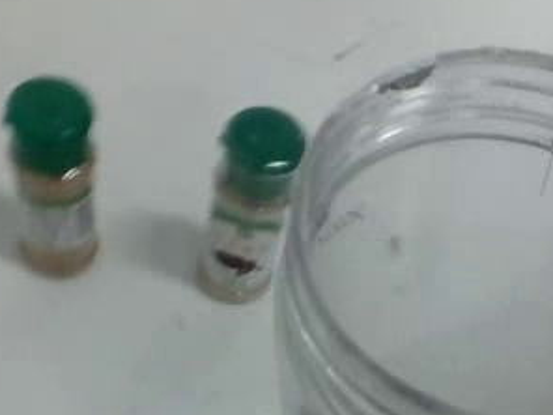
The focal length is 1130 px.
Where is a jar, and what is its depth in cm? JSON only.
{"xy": [49, 109], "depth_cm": 46.7}
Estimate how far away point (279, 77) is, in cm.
63.4
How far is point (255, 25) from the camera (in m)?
0.652
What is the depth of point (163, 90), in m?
0.616
